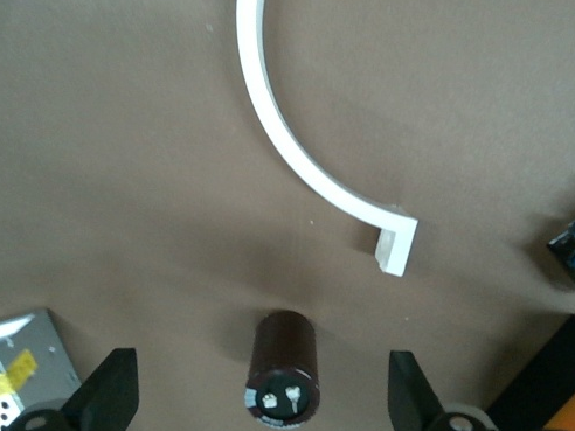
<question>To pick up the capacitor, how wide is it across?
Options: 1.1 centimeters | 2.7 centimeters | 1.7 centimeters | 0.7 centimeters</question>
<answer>2.7 centimeters</answer>
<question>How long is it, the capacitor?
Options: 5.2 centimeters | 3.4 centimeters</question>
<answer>5.2 centimeters</answer>
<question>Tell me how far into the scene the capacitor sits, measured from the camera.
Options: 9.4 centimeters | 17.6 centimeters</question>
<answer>17.6 centimeters</answer>
